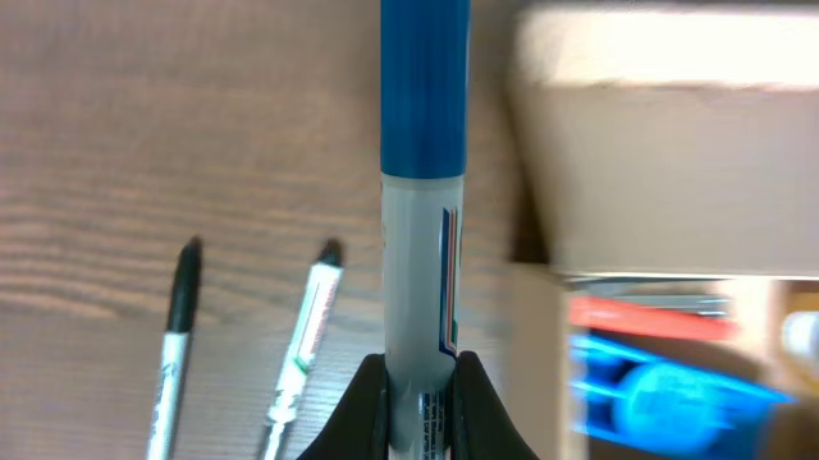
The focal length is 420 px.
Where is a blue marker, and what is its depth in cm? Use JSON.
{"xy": [425, 24], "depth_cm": 6.6}
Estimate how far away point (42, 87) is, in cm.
24.8
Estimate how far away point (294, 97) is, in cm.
25.1
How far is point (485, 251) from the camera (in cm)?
25.3
